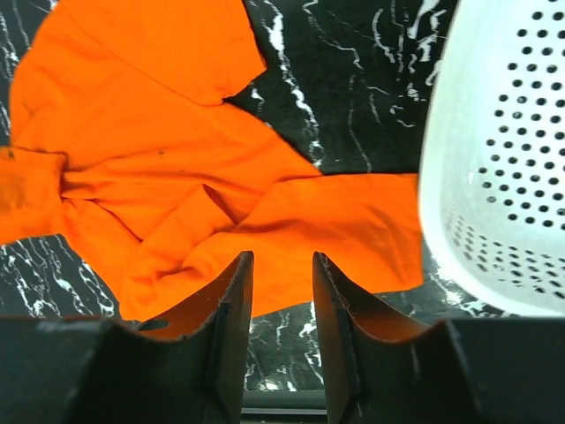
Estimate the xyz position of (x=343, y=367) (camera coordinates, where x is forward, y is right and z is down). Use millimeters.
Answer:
(74, 12, 32)

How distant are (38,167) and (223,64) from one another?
0.270m

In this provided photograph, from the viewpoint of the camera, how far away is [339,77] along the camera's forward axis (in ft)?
0.939

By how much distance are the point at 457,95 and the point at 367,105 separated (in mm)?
104

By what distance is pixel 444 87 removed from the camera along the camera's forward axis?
0.187 meters

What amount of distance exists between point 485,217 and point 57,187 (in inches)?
17.44

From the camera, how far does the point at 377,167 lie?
0.295 m

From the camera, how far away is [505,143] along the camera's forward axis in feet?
0.845

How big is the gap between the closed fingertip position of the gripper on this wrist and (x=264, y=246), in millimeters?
176

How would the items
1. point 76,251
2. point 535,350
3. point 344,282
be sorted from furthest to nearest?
point 76,251 → point 344,282 → point 535,350

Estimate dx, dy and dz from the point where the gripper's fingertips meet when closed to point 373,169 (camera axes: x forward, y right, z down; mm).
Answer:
(147, 77, -59)

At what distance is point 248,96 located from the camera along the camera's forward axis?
317 millimetres

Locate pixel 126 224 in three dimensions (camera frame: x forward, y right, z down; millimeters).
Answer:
(397, -184, 10)

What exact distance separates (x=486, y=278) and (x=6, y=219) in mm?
508

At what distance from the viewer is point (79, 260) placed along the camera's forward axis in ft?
1.496

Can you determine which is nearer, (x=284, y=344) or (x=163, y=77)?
(x=163, y=77)

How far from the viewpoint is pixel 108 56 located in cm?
34.9

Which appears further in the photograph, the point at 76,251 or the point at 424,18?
the point at 76,251

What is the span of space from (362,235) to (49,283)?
0.454 m

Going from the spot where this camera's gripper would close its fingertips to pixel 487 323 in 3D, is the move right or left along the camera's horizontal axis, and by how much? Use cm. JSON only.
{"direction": "right", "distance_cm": 2.2}

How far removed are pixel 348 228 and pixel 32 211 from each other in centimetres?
37.6

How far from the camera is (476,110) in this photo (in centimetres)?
25.3

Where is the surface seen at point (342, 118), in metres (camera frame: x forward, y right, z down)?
(0.294, 0.048, -0.083)

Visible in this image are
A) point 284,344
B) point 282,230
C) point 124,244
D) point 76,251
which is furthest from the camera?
point 76,251

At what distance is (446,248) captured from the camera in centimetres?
20.9

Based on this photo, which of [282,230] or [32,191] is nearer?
[282,230]

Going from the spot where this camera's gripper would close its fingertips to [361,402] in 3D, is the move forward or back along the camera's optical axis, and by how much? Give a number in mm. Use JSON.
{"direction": "back", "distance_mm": 83}
